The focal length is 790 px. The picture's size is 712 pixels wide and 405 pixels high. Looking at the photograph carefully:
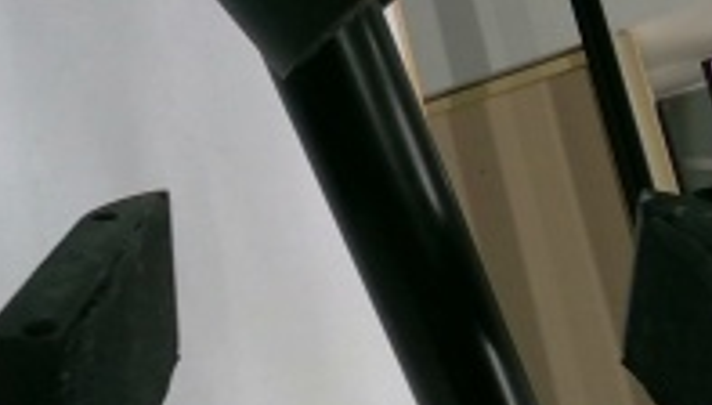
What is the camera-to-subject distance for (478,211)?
1514 mm

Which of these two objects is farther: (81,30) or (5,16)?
(81,30)

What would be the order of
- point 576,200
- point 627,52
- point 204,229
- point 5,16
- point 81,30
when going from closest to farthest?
point 5,16 < point 81,30 < point 204,229 < point 627,52 < point 576,200

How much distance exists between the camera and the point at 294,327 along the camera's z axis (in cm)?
25.3

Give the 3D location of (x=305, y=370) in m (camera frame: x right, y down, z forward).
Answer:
(-0.016, 0.054, 0.252)

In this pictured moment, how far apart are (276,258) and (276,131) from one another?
5.0 cm

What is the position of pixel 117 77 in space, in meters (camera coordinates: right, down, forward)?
(-0.062, -0.032, 0.201)

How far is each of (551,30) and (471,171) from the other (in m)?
0.300

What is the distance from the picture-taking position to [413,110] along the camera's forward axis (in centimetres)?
10.3

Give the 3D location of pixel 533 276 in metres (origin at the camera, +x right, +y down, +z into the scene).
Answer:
(0.326, 0.137, 1.464)

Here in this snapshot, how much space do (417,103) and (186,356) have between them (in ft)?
0.385

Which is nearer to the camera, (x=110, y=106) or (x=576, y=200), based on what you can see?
(x=110, y=106)

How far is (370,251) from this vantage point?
10.5cm

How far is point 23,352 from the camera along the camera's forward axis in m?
0.065

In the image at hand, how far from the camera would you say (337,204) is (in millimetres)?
104

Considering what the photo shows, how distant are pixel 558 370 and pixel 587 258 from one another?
21.0 cm

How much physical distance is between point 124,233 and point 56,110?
0.103 meters

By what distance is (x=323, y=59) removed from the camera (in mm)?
96

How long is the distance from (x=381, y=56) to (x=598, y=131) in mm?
1401

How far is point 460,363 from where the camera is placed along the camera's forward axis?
107 mm

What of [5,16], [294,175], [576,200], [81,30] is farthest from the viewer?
[576,200]

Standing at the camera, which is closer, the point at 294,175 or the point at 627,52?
the point at 294,175

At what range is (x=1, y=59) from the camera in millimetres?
165
